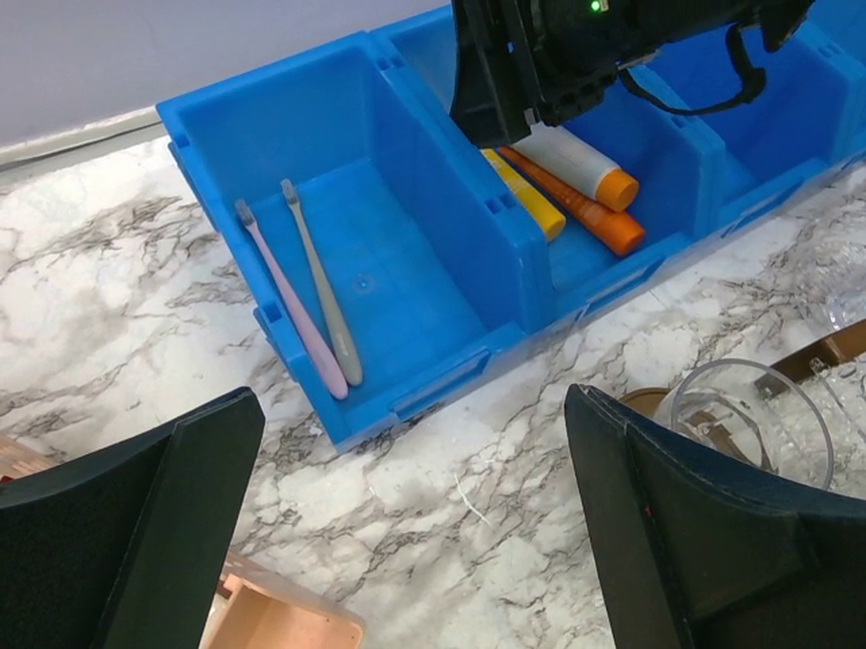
Does the blue bin near (452, 287) lie on the left-hand or right-hand side of the gripper? Answer: Easy: right.
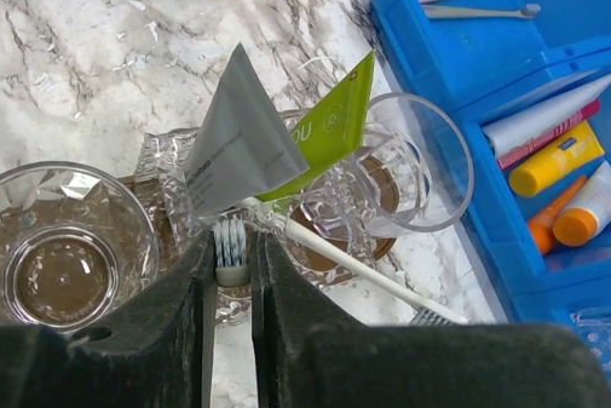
Does the thin white toothbrush near (297, 233) lie on the left-hand or right-hand side of the gripper? Answer: Easy: right.
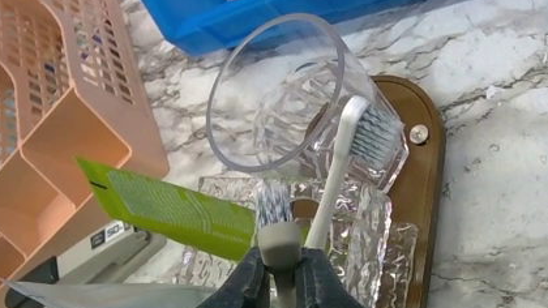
Does the toothbrush near (368, 136) lie on the left-hand or right-hand side of the gripper? Answer: Easy: right.
